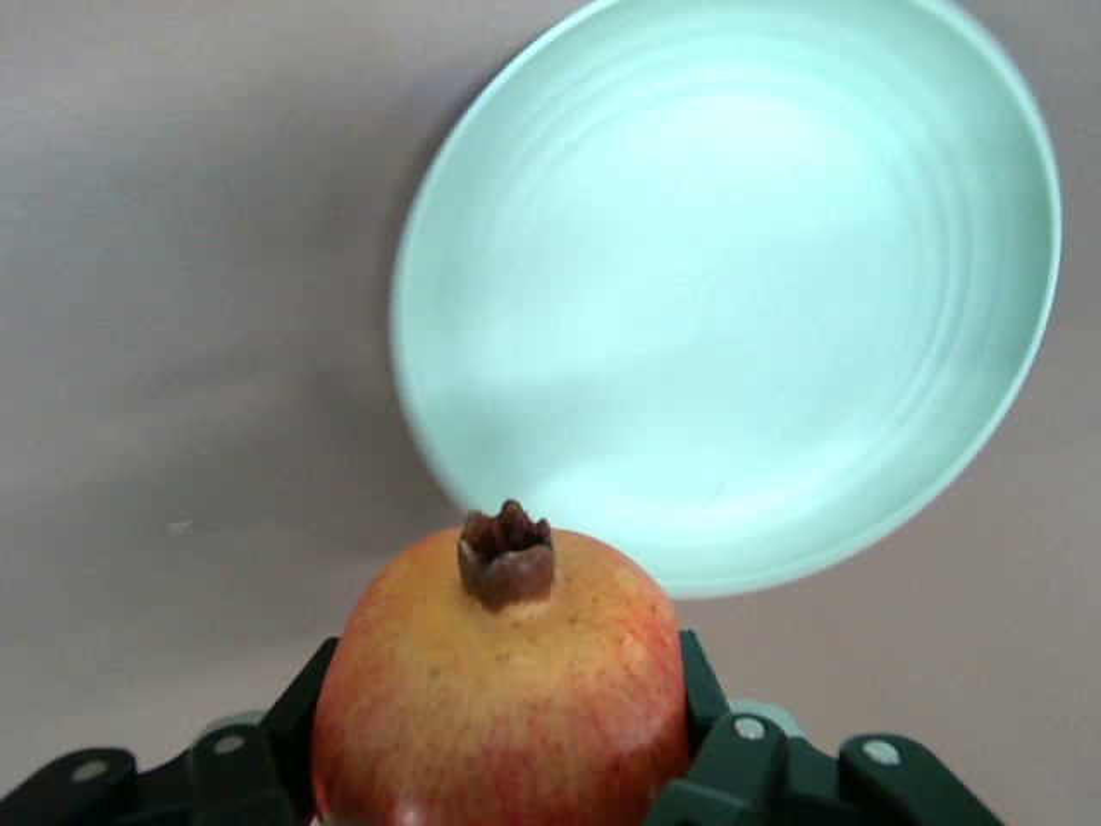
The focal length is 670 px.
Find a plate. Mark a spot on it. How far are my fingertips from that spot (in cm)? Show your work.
Where the fingertips would meet: pixel (511, 658), depth: about 16.4 cm
Plate: pixel (728, 257), depth: about 23.2 cm
Ahead = object depth - fingertip depth = 23.2 - 16.4 = 6.8 cm
Right of the fingertips: about 7.1 cm
Down from the fingertips: about -11.5 cm
Distance = sqrt(ahead^2 + right^2 + down^2) = sqrt(6.8^2 + 7.1^2 + (-11.5)^2) = 15.1 cm
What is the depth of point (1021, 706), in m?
0.356
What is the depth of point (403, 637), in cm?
12.2
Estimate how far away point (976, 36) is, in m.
0.196
